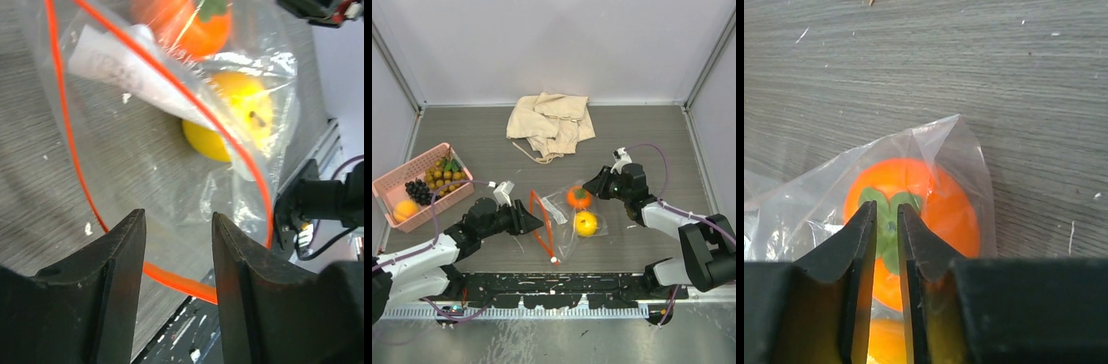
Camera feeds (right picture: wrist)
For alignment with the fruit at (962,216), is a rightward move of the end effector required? Yep.
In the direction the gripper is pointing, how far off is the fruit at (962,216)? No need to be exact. Around 1 centimeter.
